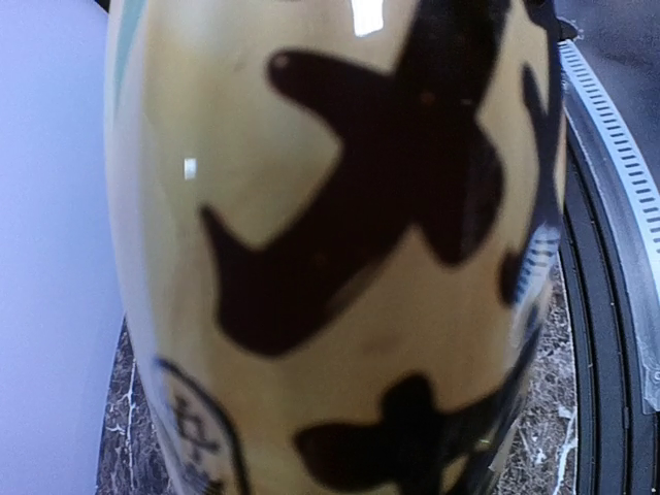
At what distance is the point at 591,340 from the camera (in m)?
0.231

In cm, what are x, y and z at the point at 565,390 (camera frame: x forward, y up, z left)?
(22.7, -11.7, -20.1)

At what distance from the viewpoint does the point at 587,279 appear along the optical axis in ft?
0.832

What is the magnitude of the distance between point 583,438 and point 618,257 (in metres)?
0.162

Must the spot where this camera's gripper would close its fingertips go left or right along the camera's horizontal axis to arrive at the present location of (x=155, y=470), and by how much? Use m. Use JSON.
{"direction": "left", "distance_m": 0.243}

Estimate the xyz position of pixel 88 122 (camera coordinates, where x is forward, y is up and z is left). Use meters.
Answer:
(0.613, 0.271, 0.501)

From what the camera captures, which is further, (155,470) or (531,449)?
(155,470)

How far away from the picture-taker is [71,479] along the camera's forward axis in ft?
1.451

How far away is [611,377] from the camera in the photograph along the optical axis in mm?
208

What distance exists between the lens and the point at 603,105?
0.300 metres

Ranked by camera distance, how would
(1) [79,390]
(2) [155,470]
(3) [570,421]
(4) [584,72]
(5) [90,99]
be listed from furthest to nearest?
(5) [90,99] > (1) [79,390] > (2) [155,470] > (4) [584,72] > (3) [570,421]

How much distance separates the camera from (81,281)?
56.9cm

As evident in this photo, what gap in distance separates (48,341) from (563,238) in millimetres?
766

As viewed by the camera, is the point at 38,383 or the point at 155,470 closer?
the point at 155,470

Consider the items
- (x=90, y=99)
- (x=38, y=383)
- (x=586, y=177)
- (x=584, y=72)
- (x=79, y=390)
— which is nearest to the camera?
(x=586, y=177)

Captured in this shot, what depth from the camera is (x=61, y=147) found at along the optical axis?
1.828 feet

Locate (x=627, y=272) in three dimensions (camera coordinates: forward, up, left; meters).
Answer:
(0.232, -0.022, -0.272)

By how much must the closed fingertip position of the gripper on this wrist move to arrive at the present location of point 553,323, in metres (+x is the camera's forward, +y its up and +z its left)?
(0.164, -0.011, -0.198)

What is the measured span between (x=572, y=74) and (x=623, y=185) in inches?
7.05

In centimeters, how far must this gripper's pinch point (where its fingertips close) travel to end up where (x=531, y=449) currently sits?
23.7

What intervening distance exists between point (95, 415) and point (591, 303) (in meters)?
0.774

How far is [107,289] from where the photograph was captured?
0.617 m

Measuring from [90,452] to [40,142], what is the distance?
0.602 m

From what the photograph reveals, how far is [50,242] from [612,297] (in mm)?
809

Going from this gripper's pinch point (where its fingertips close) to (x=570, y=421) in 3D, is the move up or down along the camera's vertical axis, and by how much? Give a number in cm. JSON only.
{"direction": "down", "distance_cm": 8.6}

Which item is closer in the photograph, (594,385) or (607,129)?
(594,385)

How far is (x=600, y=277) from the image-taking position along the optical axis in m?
0.246
